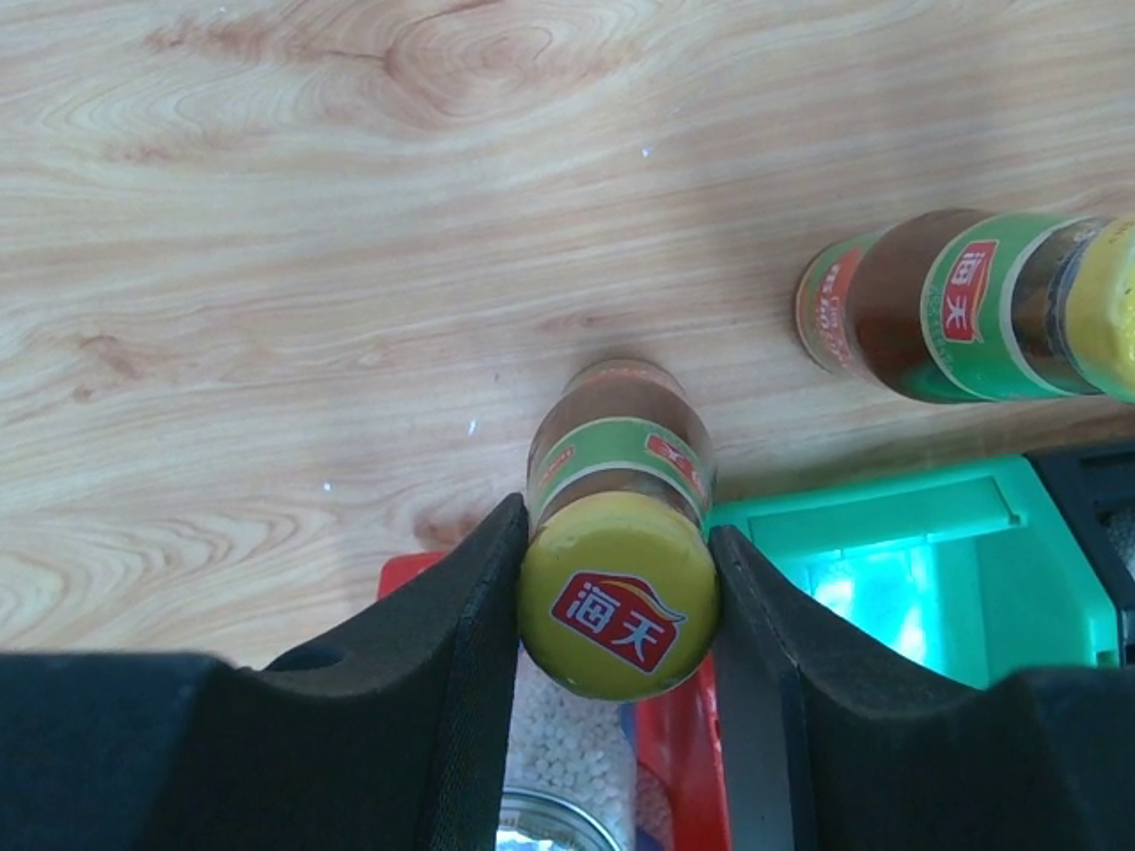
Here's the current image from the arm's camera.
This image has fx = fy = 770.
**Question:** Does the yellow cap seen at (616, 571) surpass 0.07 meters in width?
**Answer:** no

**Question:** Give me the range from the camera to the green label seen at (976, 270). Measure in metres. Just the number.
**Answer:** 0.155

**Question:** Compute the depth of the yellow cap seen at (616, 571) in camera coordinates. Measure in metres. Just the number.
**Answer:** 0.117

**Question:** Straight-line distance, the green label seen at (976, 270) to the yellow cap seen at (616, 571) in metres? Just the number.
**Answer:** 0.098

